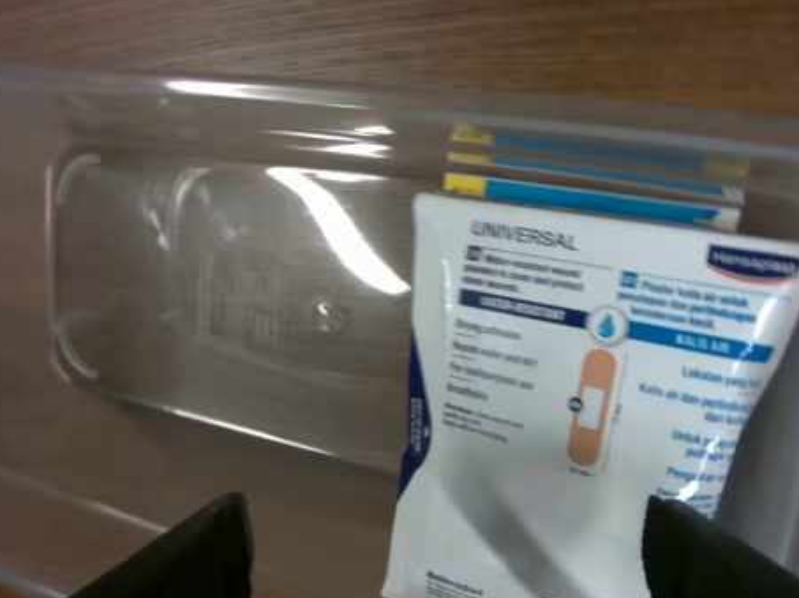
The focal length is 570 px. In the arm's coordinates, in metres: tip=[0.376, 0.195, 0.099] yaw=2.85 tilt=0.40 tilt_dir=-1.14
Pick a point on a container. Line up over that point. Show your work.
Container: pixel (159, 223)
Spot straight below the gripper: (549, 372)
Error right in the picture ≈ -0.165 m
Error up in the picture ≈ 0.052 m
Picture right, in the arm's axes = (cos(yaw), sin(yaw)) = (cos(2.85), sin(2.85)) = (-0.958, 0.287)
Picture up, in the arm's axes = (-sin(yaw), cos(yaw)) = (-0.287, -0.958)
Move = error right × picture right + error up × picture up = -0.165 × (-0.958, 0.287) + 0.052 × (-0.287, -0.958) = (0.143, -0.097) m
Target = tip + move = (0.376, 0.195) + (0.143, -0.097) = (0.519, 0.098) m
Distance to move = √(0.143² + (-0.097)²) = 0.173 m
Lined up before the move (within 0.02 m)? 0.173 ≥ 0.02, so no
